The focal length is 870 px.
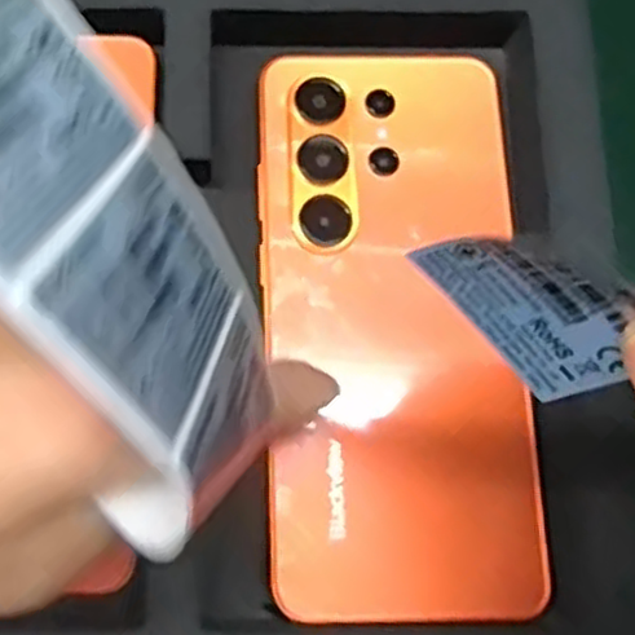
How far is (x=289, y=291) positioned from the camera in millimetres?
266

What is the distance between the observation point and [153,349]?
5.48 inches

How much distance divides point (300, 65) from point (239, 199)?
0.048 metres

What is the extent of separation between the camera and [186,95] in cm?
25.9

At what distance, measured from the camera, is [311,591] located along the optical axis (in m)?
0.251

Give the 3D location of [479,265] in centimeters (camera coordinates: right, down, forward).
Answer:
(2.5, -0.9, 14.3)

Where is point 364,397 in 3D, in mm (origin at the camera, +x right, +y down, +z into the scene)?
(13, 22, 260)

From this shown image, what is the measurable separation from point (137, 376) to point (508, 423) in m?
0.156

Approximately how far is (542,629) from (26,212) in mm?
193

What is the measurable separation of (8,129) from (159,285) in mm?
35

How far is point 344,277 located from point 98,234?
0.142m

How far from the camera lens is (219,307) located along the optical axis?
0.516 feet

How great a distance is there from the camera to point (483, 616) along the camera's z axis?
25.6cm

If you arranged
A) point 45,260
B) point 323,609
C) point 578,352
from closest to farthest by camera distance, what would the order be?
point 45,260 → point 578,352 → point 323,609

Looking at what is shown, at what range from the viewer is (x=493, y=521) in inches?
10.32

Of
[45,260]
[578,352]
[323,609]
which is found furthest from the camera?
[323,609]

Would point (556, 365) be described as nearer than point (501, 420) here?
Yes

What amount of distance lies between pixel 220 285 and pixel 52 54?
2.02 inches

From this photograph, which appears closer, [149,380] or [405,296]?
[149,380]

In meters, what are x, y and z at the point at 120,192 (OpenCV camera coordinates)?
(-0.032, -0.021, 0.138)

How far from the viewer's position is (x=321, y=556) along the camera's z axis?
25.3cm

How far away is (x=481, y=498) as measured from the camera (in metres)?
0.264
